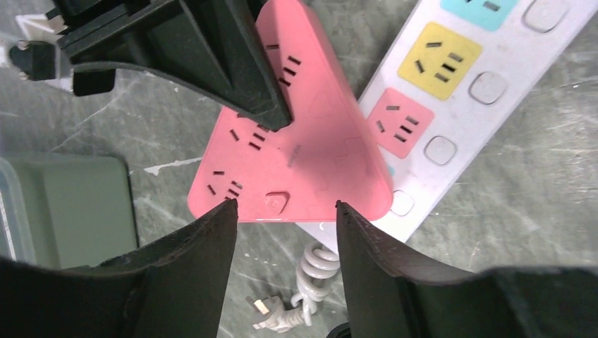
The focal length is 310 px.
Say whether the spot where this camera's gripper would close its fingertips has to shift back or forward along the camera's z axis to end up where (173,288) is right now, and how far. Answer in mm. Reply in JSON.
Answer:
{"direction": "back", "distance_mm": 76}

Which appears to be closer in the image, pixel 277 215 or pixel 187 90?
pixel 277 215

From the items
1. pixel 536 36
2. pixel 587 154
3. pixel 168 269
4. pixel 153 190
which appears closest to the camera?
pixel 168 269

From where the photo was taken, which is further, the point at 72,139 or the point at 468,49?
the point at 72,139

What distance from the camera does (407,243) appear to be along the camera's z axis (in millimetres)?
232

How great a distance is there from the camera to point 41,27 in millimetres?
185

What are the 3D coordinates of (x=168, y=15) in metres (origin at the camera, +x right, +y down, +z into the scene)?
(-0.065, -0.078, 0.152)

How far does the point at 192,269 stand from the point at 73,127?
1.245 feet

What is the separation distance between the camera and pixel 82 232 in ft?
0.936

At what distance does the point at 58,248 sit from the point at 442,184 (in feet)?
1.033

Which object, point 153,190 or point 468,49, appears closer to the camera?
point 468,49

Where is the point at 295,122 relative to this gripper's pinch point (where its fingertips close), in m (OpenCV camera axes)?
(0.004, -0.045, 0.024)

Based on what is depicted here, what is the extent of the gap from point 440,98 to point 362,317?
14.1 cm

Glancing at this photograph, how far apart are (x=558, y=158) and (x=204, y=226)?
211mm

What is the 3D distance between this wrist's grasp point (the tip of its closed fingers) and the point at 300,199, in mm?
38

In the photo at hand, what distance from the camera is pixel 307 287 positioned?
0.239 metres

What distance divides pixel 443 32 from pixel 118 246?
1.161 feet

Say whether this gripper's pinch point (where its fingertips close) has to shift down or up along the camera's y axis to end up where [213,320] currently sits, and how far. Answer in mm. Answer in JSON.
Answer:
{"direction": "down", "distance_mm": 36}

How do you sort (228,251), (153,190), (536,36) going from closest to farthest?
(228,251) → (536,36) → (153,190)

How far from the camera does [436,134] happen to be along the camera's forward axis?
18.3 centimetres

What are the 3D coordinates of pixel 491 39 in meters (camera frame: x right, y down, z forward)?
(0.105, -0.071, 0.163)

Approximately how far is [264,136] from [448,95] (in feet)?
0.361

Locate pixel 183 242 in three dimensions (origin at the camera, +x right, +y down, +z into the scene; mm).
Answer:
(-34, 21, 91)

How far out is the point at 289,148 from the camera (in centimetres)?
17.9

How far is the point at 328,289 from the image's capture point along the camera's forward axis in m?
0.253

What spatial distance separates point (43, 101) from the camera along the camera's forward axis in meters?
0.381

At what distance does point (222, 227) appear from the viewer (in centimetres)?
11.9
